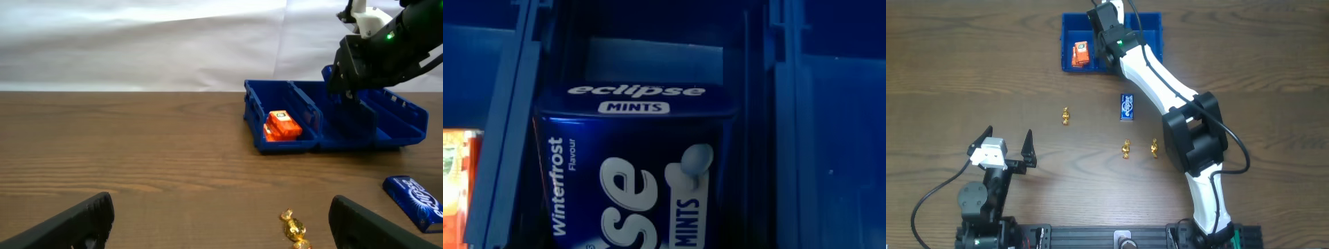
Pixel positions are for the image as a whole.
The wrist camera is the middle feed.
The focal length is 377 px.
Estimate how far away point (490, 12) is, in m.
0.205
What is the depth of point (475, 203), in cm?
11.5
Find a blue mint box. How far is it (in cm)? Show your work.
Position in the image: (625, 197)
Opposite edges: (544, 185), (723, 185)
Size in pixels = 723 - 544 = 179 px
Physical size ≈ 3.2 cm
Depth = focal length · physical size / size in pixels = 377 · 3.2 / 179 = 6.7 cm
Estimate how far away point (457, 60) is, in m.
0.215
